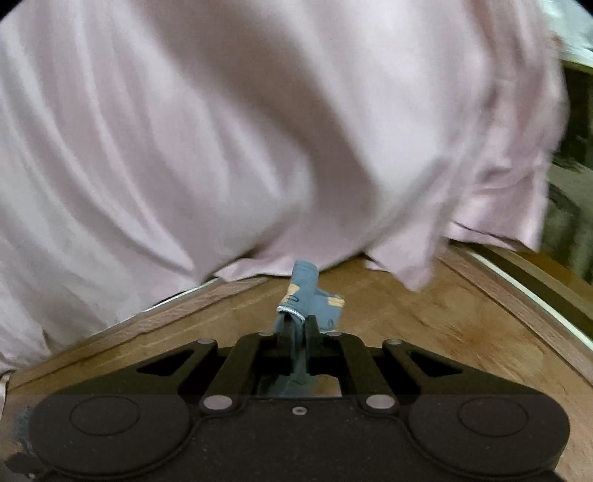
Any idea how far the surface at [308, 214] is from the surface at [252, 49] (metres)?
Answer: 0.224 metres
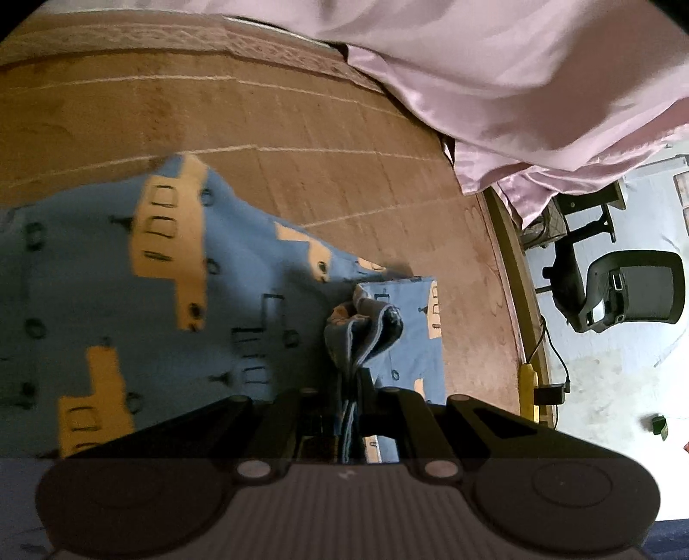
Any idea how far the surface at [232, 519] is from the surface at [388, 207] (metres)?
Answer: 0.309 metres
